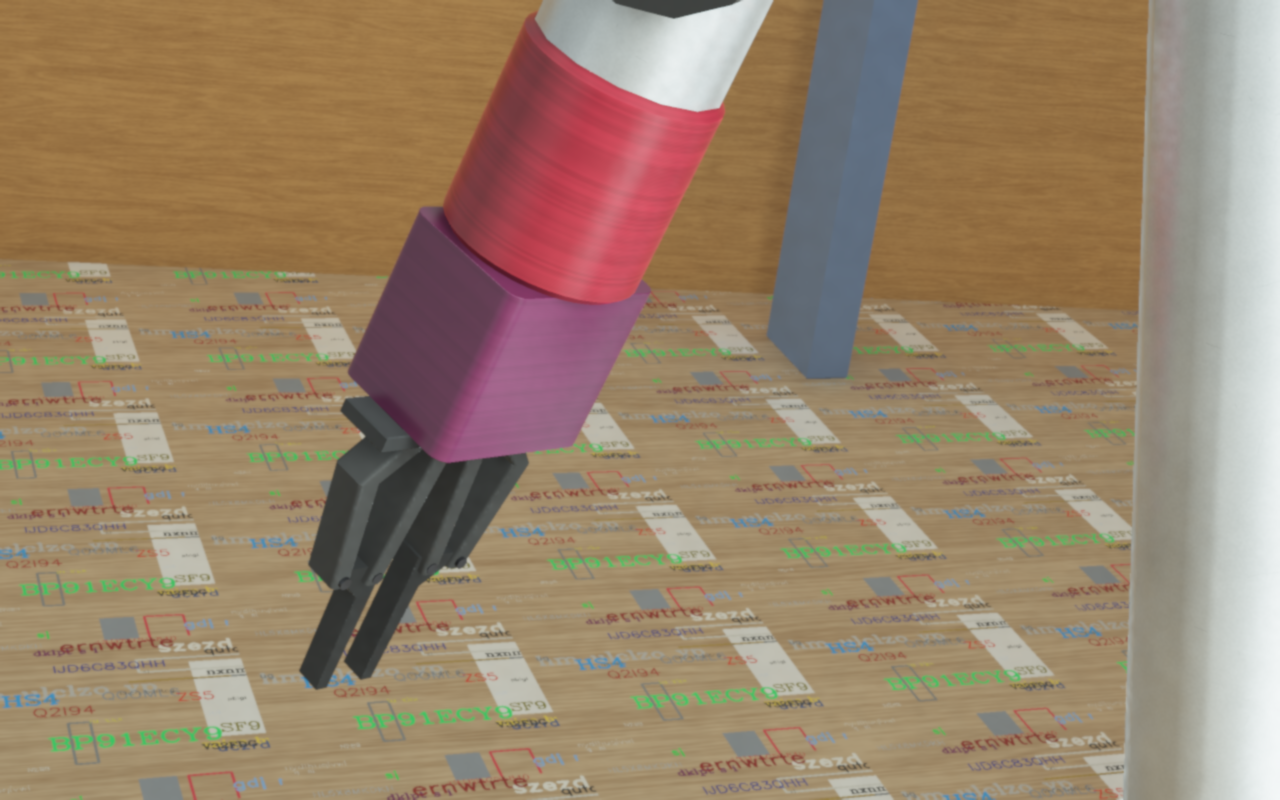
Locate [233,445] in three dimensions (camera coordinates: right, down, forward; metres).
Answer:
(-0.607, 0.068, 3.340)

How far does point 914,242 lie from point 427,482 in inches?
140.26

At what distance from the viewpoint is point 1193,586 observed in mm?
619

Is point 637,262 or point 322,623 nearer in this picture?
point 637,262

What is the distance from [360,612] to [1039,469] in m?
2.976

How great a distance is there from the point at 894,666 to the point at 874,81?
3.604 ft

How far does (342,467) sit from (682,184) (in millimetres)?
146

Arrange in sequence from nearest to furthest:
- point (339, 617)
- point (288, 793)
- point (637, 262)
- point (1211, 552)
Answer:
point (1211, 552)
point (637, 262)
point (339, 617)
point (288, 793)

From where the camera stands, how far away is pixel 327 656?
2.565 feet

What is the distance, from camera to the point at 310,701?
2.733 metres

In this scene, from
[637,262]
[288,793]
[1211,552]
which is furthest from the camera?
[288,793]

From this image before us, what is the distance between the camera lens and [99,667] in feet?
8.985

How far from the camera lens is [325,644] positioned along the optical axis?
0.782 m

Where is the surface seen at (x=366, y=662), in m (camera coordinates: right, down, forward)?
(-0.098, 0.094, 0.802)

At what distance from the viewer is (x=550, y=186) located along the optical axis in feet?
2.230

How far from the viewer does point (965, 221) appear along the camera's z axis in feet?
13.947

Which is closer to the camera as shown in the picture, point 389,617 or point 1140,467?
point 1140,467

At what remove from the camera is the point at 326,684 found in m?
0.790

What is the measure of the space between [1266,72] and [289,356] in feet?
10.448

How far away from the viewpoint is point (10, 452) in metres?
3.223

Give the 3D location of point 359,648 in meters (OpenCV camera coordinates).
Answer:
(-0.101, 0.089, 0.804)

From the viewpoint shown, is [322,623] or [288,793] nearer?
[322,623]

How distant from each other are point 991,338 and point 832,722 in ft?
4.849
